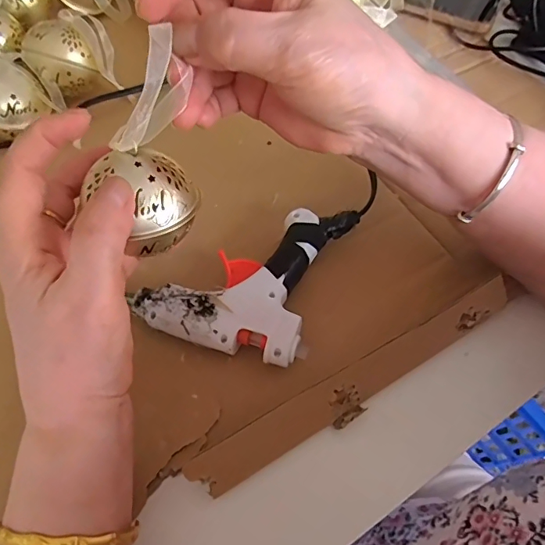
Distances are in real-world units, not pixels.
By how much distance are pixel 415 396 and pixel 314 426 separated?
0.238 feet

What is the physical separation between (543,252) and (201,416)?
21.7 centimetres

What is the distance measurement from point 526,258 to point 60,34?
35.6cm

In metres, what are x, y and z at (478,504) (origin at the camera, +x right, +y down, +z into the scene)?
(0.106, 0.120, 0.243)

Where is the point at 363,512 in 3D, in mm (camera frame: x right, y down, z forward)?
(53, 140, 271)

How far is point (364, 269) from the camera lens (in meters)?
0.321

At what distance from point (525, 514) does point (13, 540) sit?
0.730ft

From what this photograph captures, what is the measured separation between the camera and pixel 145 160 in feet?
0.712

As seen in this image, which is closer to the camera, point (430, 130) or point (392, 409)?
point (430, 130)

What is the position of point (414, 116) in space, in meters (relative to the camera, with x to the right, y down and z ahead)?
(0.064, -0.071, 0.219)

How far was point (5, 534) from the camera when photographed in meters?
0.186

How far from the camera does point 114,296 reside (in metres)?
0.191

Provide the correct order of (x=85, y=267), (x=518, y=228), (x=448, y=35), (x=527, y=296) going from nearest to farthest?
1. (x=85, y=267)
2. (x=518, y=228)
3. (x=527, y=296)
4. (x=448, y=35)

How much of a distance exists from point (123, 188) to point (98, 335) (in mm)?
64

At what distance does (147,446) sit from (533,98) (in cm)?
41.6

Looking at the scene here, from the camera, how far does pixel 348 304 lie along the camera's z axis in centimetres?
30.9

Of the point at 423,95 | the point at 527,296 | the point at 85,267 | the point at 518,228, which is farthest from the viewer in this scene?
the point at 527,296

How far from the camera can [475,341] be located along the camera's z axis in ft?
1.035

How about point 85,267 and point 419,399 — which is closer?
point 85,267

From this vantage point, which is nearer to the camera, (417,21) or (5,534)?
(5,534)

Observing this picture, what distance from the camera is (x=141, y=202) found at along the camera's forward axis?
0.211 meters

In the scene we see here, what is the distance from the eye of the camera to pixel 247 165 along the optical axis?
353 mm

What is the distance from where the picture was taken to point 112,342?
0.194m
